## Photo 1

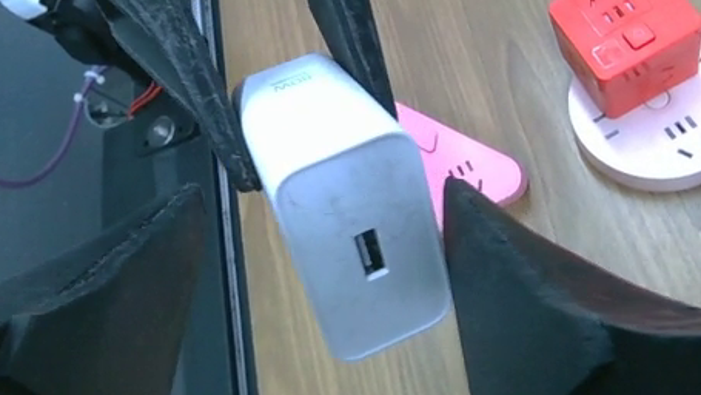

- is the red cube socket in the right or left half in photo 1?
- Right
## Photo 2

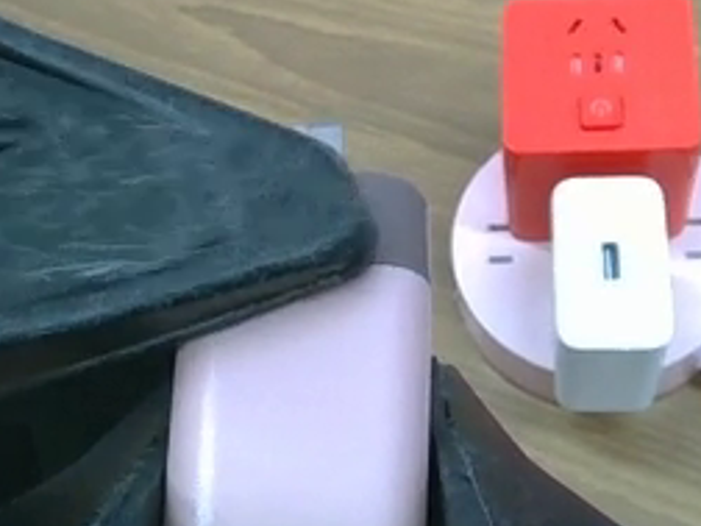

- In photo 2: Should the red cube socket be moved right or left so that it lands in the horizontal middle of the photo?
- Left
